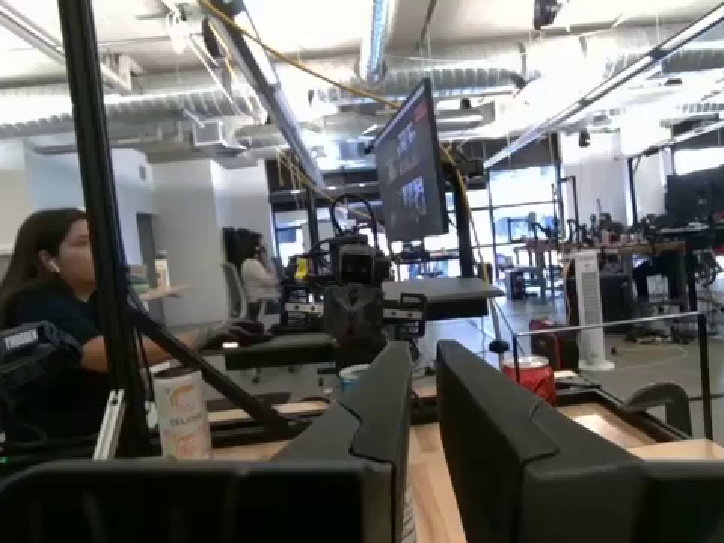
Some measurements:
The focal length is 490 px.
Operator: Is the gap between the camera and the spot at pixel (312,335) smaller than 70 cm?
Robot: no
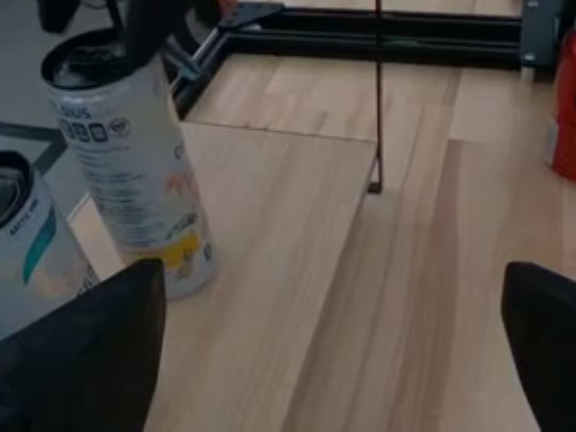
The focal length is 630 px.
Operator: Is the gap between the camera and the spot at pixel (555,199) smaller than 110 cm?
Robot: yes
